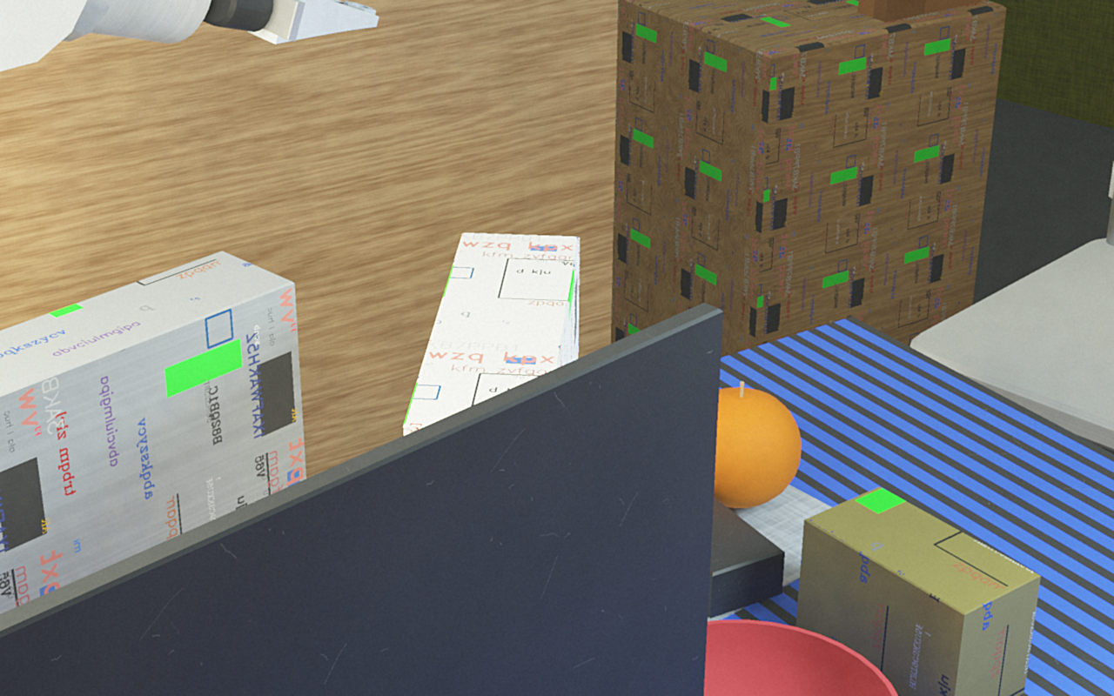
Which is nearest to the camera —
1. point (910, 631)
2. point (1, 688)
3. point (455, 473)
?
point (1, 688)

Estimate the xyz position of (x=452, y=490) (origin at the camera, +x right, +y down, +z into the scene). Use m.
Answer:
(-0.029, 0.039, 0.518)

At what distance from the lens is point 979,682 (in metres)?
1.03

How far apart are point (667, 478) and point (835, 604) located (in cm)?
51.7

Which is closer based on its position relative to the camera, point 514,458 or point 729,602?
point 514,458

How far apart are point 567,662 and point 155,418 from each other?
11.58 inches

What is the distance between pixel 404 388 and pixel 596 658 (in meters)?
1.14

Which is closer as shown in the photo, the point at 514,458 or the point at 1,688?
the point at 1,688

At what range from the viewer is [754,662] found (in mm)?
1033

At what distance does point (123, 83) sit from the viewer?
1457mm

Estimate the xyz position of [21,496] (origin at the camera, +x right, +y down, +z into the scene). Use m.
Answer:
(-0.219, 0.061, 0.769)

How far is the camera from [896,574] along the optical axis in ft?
3.38

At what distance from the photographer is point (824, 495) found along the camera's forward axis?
126.2 centimetres

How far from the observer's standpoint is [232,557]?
18.41 inches

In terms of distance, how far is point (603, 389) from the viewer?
55.2 centimetres

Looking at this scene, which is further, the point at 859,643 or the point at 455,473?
the point at 859,643

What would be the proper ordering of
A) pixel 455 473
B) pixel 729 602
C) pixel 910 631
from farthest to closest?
pixel 729 602, pixel 910 631, pixel 455 473

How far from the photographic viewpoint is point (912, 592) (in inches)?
40.37

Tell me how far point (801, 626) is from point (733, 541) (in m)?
0.07

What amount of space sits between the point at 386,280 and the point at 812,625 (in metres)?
0.68

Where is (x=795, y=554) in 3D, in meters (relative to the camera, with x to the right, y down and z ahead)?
(0.151, 0.131, 1.194)

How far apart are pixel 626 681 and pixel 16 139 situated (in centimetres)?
96.0

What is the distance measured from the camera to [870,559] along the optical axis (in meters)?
1.05
